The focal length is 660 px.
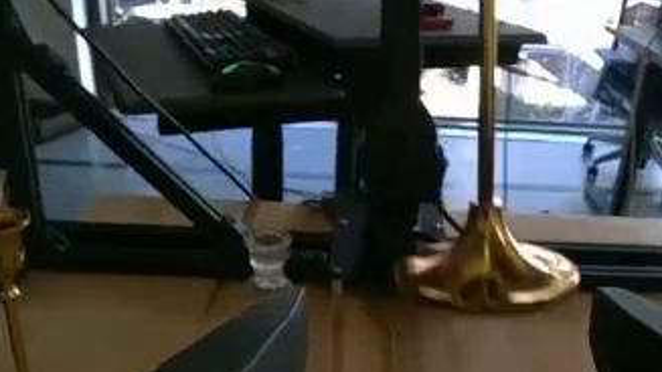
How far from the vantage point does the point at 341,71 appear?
110.8 cm

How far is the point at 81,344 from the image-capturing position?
571 millimetres

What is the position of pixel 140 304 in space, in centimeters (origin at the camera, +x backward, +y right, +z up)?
(-63.0, -17.4, -11.0)

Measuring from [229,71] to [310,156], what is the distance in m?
2.138

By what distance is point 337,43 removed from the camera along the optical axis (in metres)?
1.083

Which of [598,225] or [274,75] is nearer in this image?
[598,225]

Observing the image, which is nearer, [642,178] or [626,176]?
[626,176]

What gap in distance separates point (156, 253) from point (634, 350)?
63.7cm

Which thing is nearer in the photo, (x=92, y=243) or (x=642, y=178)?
(x=92, y=243)

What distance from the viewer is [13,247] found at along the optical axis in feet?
1.176

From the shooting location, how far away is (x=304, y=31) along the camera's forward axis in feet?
3.859

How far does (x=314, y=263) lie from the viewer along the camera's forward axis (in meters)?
0.665

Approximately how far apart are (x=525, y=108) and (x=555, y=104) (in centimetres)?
17.0

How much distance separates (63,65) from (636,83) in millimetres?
2328

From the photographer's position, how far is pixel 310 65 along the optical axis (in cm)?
117.7

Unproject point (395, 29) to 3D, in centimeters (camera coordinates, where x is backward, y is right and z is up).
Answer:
(-61.3, 6.2, 14.6)

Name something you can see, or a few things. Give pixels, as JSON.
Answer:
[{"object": "held holder", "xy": [488, 75]}]

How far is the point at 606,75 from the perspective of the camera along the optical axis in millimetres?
3131
